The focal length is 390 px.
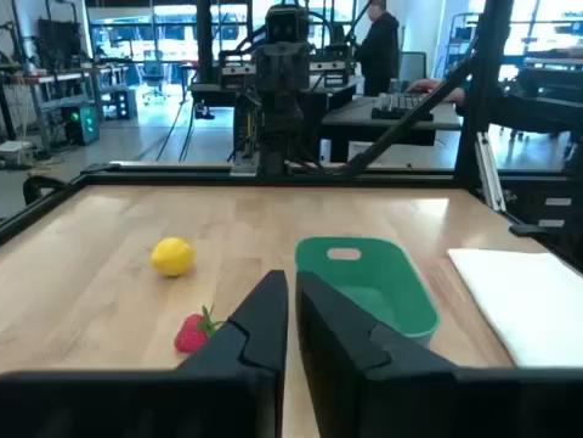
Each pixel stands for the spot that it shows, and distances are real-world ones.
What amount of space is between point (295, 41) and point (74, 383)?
0.594 meters

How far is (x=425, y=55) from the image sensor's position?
492.5cm

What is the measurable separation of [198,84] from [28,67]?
127.20 inches

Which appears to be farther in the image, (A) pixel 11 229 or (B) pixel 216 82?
(B) pixel 216 82

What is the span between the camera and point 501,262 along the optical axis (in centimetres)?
47.8

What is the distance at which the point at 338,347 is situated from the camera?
71 mm

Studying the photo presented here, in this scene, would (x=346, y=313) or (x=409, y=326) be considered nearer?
(x=346, y=313)

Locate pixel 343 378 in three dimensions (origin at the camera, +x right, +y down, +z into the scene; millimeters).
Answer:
(9, 28, 69)

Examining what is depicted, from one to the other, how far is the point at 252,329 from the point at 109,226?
0.541 m

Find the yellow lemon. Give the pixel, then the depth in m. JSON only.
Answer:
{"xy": [173, 254], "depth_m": 0.414}

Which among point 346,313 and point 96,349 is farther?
point 96,349

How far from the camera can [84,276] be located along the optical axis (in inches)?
16.60

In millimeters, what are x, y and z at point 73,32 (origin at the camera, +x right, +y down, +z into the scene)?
(-2340, -2001, 4016)

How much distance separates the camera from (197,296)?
0.399 metres

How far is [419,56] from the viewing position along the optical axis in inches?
193.52

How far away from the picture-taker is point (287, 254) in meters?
0.489

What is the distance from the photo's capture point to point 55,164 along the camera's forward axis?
3326mm

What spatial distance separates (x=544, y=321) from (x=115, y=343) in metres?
0.382

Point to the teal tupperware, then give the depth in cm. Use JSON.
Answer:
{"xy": [363, 282], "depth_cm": 40.2}

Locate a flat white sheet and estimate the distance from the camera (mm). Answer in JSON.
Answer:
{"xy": [542, 298], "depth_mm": 405}
